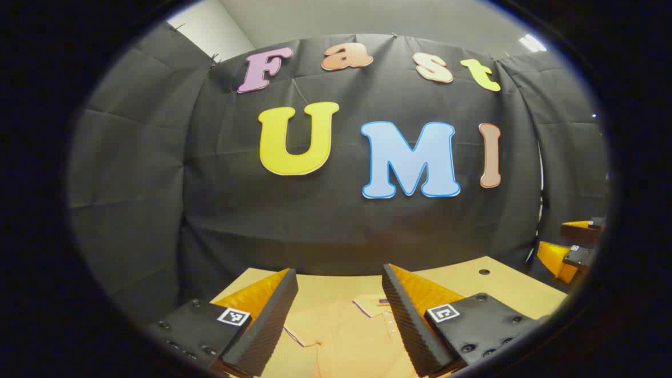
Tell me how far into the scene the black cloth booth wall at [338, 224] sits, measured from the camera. 67.4 cm.
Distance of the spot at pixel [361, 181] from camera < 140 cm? Yes.
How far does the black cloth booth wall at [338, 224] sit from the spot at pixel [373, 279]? 28.7 cm.
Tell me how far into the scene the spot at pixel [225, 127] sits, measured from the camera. 73.3 cm.
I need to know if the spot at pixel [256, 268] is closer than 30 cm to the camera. No.
